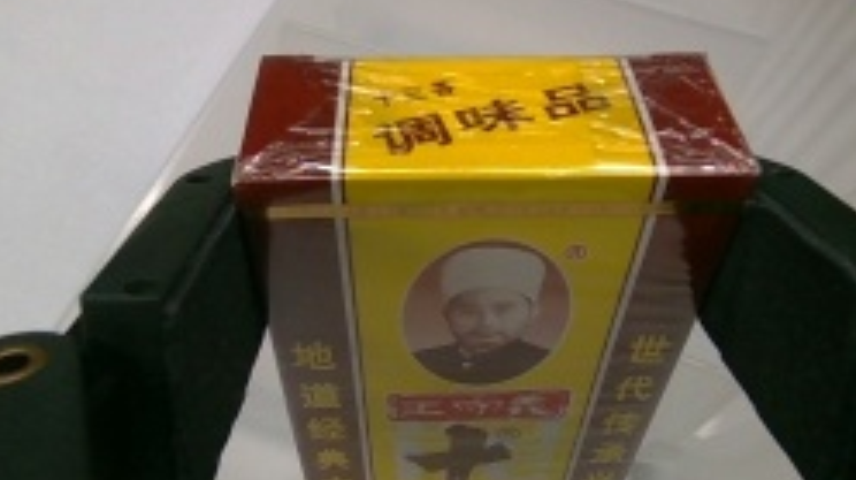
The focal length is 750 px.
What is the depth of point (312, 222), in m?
0.083
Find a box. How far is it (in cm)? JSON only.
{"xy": [488, 198], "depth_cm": 8.1}
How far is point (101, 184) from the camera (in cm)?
23.4
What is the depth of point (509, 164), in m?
0.081
